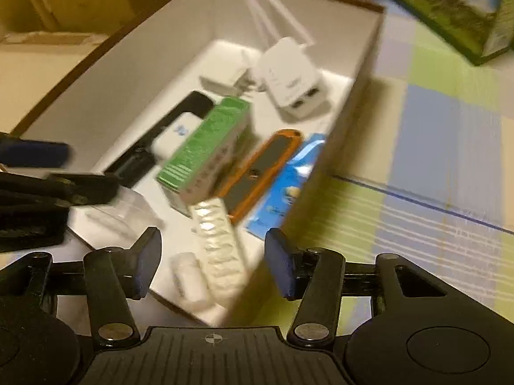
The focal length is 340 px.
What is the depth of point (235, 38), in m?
0.465
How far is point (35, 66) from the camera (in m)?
1.084
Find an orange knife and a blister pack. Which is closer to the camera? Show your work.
Orange knife: at (259, 171), depth ≈ 32.2 cm
Blister pack: at (218, 244), depth ≈ 26.9 cm
Comparison: 26.9 < 32.2
Closer: blister pack
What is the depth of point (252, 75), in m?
0.411
